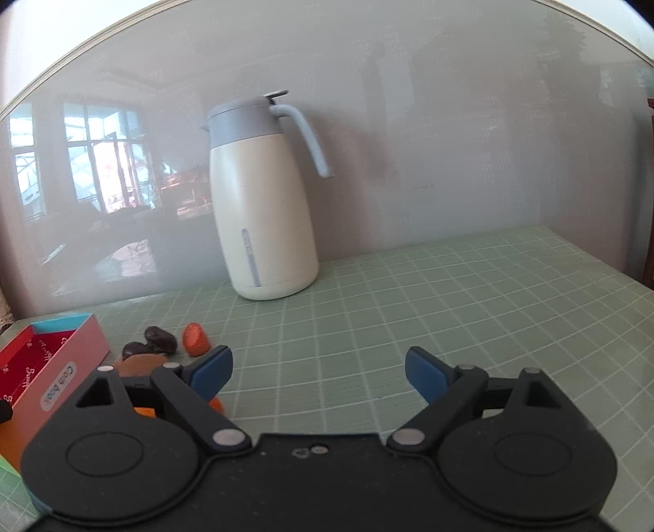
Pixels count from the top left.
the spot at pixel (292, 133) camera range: 421mm
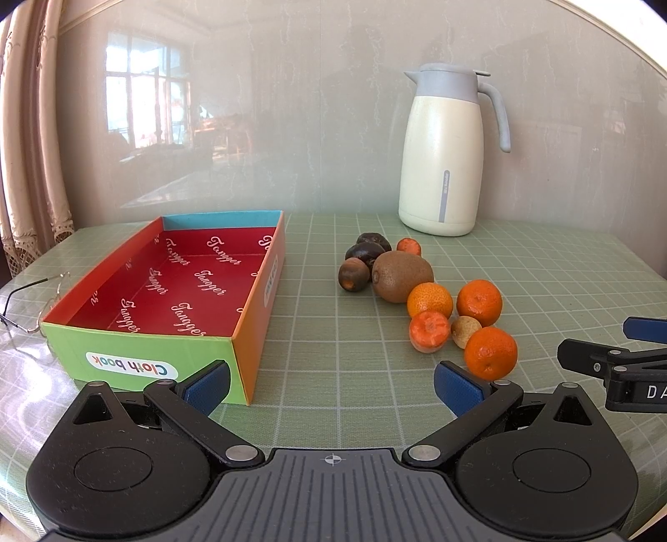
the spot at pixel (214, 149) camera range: 505mm
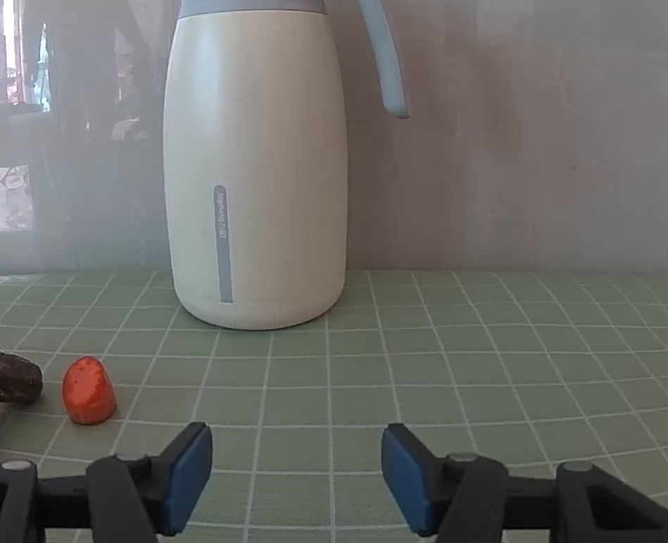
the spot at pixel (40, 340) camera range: 325mm
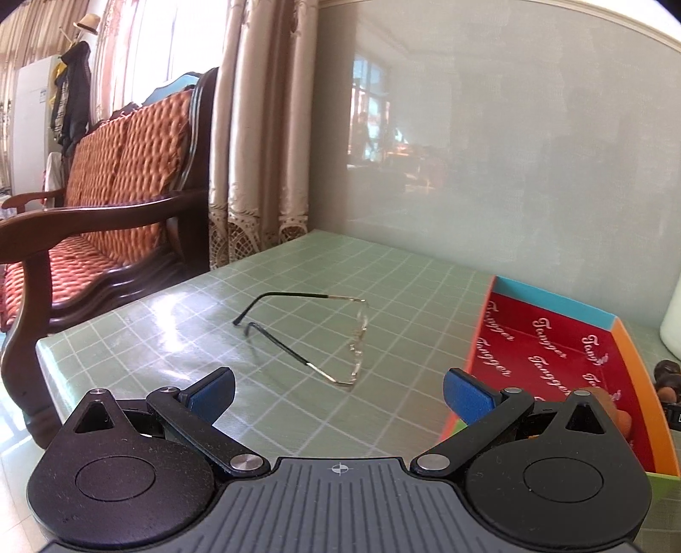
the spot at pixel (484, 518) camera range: 42mm
